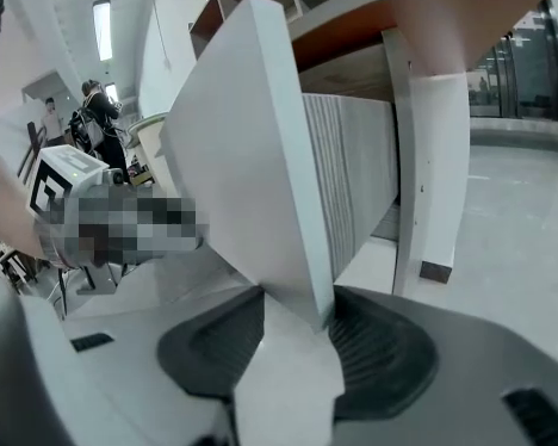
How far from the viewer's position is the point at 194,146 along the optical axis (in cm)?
11.2

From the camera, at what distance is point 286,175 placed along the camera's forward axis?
0.201 ft

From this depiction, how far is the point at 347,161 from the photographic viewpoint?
9.2 cm

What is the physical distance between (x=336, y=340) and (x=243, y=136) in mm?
121

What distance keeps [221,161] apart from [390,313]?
10.9cm

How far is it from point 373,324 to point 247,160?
8.9 centimetres

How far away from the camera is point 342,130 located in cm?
8.6

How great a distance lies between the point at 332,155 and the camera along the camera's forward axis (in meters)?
0.09

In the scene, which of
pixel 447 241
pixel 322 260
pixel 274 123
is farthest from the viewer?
pixel 447 241

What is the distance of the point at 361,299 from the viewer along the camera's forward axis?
0.08 metres

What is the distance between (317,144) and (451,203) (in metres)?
0.58

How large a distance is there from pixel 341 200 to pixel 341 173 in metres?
0.01

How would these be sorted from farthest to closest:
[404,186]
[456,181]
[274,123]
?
[456,181] → [404,186] → [274,123]

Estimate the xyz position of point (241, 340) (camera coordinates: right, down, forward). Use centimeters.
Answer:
(-2.1, 6.3, 9.0)

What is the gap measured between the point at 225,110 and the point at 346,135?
0.07 m

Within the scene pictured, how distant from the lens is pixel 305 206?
67 millimetres

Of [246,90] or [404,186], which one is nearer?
[246,90]

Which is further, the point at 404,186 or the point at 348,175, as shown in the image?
the point at 404,186

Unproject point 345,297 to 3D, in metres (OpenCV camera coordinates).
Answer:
(0.033, 0.039, 0.088)

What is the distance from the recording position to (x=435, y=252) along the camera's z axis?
1.652 feet

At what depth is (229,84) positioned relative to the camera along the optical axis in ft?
0.20

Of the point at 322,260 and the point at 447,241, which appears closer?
the point at 322,260

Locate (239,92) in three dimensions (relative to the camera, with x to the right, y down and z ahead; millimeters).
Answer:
(-16, -50, 59)
